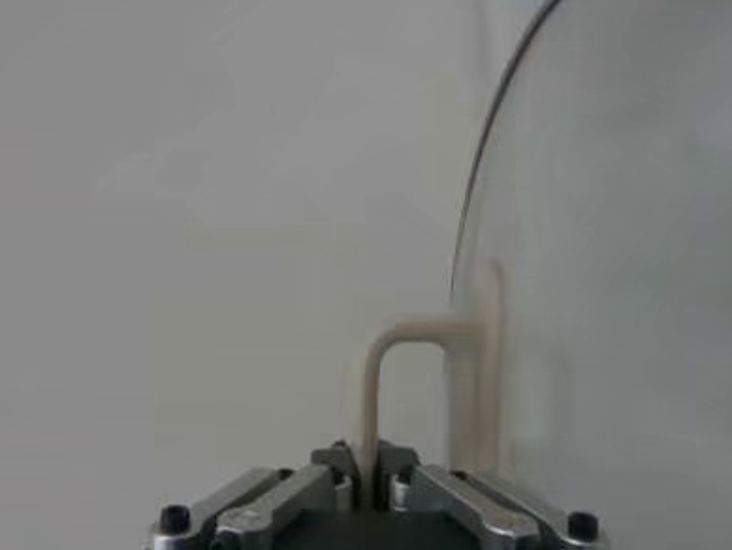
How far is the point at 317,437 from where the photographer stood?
1.838ft

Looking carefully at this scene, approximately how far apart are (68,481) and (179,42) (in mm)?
403

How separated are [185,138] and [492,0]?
28.4cm

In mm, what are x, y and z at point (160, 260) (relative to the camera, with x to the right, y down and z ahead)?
(-182, -12, 540)

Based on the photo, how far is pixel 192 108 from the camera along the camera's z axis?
534 mm

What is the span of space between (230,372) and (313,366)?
7.5 centimetres

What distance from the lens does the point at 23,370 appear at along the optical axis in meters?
0.536

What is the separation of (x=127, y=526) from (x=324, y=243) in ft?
1.043

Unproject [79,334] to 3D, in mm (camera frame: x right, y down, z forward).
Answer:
(-256, 53, 538)

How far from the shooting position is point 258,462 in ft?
1.829

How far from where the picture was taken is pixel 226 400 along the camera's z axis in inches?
21.74

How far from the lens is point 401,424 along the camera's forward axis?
567 millimetres

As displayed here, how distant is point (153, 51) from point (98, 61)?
4.7 centimetres

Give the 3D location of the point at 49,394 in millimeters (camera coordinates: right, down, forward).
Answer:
(-285, 107, 539)

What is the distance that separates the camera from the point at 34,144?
0.524 m

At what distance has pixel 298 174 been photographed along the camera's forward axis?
0.545 meters

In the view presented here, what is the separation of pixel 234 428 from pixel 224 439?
0.014m

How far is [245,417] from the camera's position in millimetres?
555
